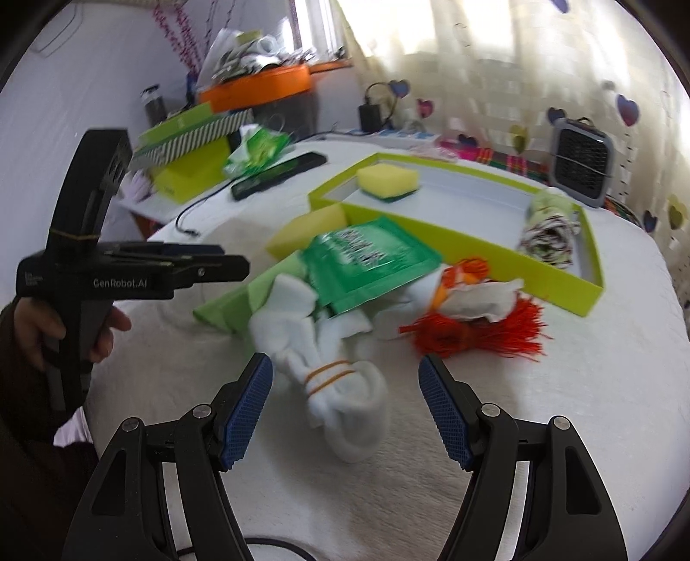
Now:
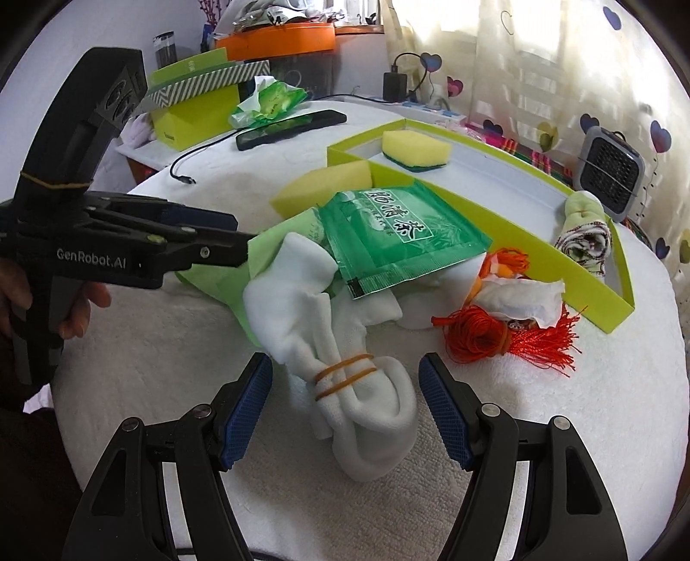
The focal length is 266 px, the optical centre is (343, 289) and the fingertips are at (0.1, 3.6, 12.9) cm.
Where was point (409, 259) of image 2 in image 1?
[372, 282]
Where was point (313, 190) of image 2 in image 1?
[298, 235]
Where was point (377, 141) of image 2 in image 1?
[352, 179]
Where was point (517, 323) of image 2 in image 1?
[478, 321]
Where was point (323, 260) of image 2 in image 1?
[306, 291]
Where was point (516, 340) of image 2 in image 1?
[479, 336]
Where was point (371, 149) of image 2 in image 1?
[349, 188]
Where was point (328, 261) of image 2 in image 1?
[311, 292]
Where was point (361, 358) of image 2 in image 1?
[339, 363]
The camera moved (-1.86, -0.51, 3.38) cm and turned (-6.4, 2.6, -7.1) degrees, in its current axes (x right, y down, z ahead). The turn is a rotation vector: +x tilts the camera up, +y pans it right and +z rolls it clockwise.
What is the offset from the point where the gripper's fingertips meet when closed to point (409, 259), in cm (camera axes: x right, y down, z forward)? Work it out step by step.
Same point in image 1: (372, 282)
Lens distortion: small
Without the rotation = (372, 282) rotated by (6.4, -2.6, 7.1) degrees = (363, 255)
Parallax in x = 363 - 409 = -46 px
Pixels from centre = 363 - 343 = 20 px
Depth = (focal length * move right - pixels from centre * move ahead) / parallax = (266 * (-1.86) - 20 * 3.38) / (-46) = (-494.76 - 67.6) / (-46) = -562.36 / (-46) = 12.2 cm
Right of the camera = (x - centre x) * depth / focal length = (409 - 343) * 12.2 / 266 = 3.0 cm
Down from the camera = (y - centre y) * depth / focal length = (259 - 289) * 12.2 / 266 = -1.4 cm
Offset = (right, down, depth) - fingertips = (3.0, -1.4, 12.2) - (0.1, 3.6, 12.9) = (2.9, -5.0, -0.7) cm
Is that point where the fingertips would close? no
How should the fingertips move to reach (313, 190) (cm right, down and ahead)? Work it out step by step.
Same point in image 1: (298, 235)
Lens distortion: small
Without the rotation = (298, 235) rotated by (6.4, -2.6, 7.1) degrees = (293, 196)
Parallax in x = 293 - 313 = -20 px
Pixels from centre = 293 - 343 = -50 px
Depth = (focal length * move right - pixels from centre * move ahead) / parallax = (266 * (-1.86) - (-50) * 3.38) / (-20) = (-494.76 - (-169)) / (-20) = -325.76 / (-20) = 16.3 cm
Right of the camera: about -1.9 cm
Down from the camera: about -6.4 cm
Offset = (right, down, depth) - fingertips = (-1.9, -6.4, 16.3) - (0.1, 3.6, 12.9) = (-2.0, -10.0, 3.4) cm
Is that point where the fingertips would close? no
